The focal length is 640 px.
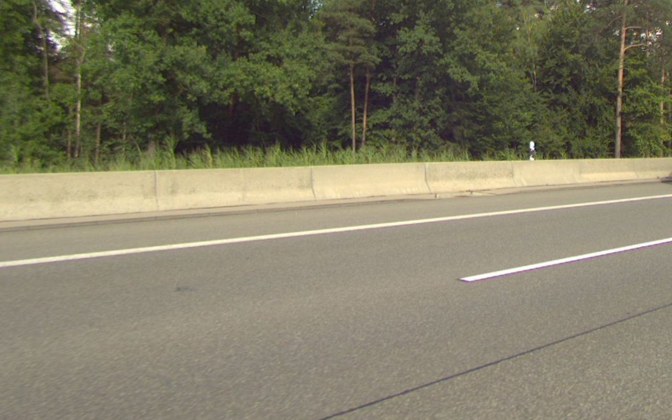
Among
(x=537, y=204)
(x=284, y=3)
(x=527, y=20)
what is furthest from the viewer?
(x=527, y=20)

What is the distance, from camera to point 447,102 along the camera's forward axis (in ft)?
160

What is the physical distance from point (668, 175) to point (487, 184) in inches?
398

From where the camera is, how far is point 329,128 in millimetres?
55162

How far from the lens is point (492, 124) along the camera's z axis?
52858 mm

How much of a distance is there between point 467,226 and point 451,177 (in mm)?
6633

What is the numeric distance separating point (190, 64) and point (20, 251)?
1715 cm

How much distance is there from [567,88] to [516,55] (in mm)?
13913

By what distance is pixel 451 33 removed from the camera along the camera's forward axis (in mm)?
47135

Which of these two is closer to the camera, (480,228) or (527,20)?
(480,228)

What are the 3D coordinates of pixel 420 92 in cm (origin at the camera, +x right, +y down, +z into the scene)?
(648, -858, 4794)

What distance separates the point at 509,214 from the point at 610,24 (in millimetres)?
55110

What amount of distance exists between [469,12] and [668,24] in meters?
27.1

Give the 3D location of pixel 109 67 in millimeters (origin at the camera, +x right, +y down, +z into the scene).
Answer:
(-8428, -5190, 24550)

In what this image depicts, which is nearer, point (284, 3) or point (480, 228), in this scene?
point (480, 228)

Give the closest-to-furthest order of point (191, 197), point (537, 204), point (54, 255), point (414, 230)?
point (54, 255) < point (414, 230) < point (191, 197) < point (537, 204)

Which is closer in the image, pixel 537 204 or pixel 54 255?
pixel 54 255

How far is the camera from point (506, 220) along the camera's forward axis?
37.2 ft

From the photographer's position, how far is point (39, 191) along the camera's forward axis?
11.5 m

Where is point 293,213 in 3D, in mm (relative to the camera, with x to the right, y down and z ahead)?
(-788, 43, 12561)

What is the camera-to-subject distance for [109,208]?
39.4 feet

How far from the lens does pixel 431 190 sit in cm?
1643

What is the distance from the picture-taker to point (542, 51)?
6775 centimetres
